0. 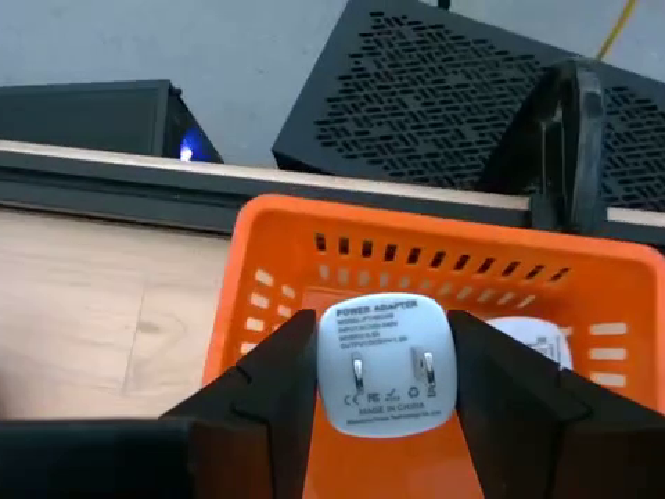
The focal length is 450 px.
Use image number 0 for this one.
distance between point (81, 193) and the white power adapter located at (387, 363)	14.1 cm
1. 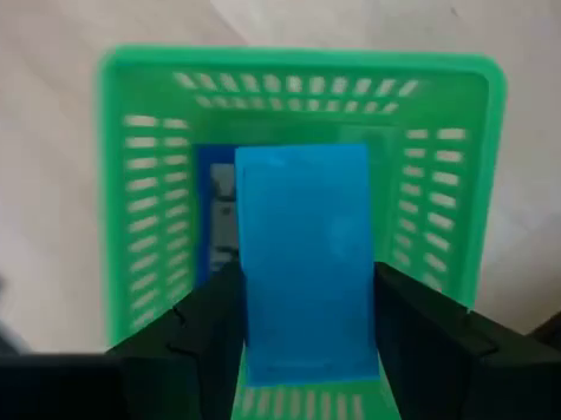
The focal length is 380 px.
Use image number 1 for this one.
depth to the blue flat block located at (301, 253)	8.9 cm
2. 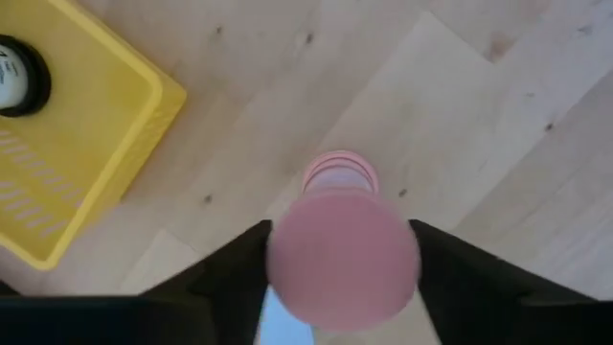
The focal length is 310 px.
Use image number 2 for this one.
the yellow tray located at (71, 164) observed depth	18.9 cm
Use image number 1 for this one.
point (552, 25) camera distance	15.7 cm
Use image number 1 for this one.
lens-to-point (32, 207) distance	18.1 cm
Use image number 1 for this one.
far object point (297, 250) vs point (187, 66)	Point (187, 66)
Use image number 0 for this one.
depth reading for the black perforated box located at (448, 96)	47.8 cm
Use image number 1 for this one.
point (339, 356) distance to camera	9.0 cm
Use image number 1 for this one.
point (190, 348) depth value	6.0 cm
